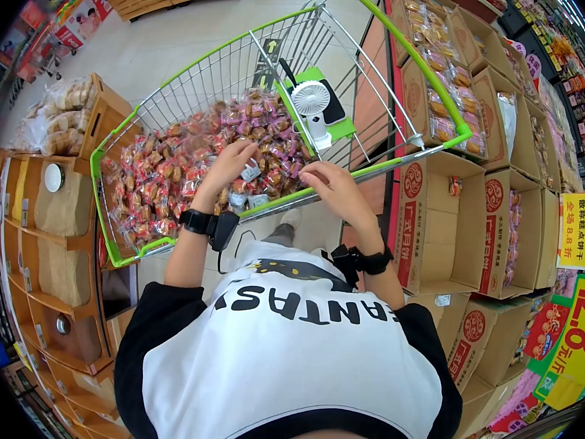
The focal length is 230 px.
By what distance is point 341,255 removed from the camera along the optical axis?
36.1 cm

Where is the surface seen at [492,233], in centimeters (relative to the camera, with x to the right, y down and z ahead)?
(59.5, 5.1, 47.3)

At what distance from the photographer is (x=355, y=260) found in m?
0.360

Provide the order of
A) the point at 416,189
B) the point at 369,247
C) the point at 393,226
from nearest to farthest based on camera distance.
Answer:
1. the point at 369,247
2. the point at 416,189
3. the point at 393,226

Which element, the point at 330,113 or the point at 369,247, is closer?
the point at 369,247

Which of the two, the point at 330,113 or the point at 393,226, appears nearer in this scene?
the point at 330,113

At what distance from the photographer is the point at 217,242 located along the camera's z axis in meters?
0.367

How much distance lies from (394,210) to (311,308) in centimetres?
54.1

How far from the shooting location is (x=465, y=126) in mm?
358

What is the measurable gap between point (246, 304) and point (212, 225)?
0.622ft

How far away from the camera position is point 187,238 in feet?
1.101

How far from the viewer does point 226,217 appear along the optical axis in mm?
361

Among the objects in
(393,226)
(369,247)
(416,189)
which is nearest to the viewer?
(369,247)

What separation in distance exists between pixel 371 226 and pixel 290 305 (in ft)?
0.592

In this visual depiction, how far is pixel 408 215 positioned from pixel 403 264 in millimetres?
145

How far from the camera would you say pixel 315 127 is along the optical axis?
21.07 inches

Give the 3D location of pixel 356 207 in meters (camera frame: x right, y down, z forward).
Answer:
(0.094, -0.017, 0.322)

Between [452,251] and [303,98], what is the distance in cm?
69.2

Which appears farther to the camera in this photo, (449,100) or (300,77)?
(300,77)

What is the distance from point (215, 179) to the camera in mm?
348

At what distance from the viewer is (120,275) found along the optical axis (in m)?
1.139

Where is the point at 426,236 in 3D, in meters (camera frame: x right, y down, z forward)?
(0.441, 0.062, 0.644)

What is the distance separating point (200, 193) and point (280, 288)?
8.22 inches
